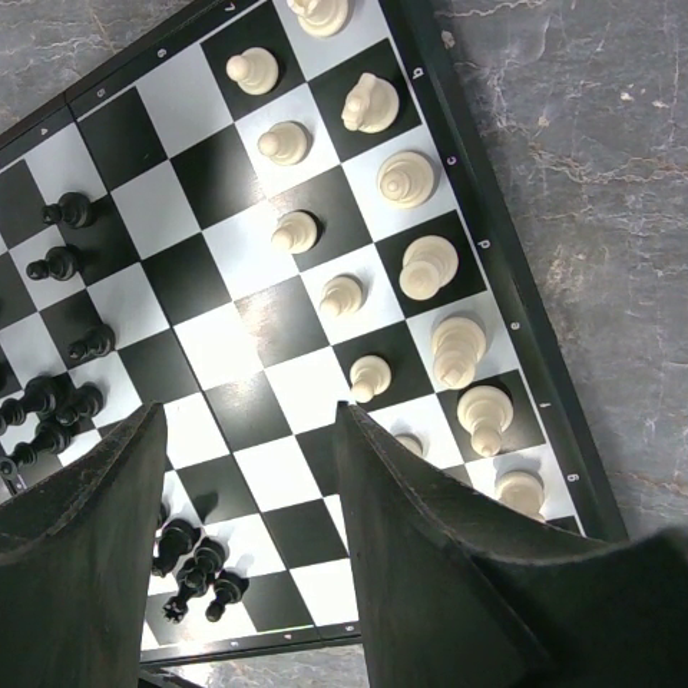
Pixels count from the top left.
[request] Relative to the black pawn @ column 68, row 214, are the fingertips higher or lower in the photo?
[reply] lower
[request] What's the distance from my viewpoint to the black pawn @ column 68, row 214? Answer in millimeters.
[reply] 268 mm
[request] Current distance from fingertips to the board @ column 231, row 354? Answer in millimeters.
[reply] 118 mm
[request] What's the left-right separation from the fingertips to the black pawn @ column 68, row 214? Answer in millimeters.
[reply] 79 mm left
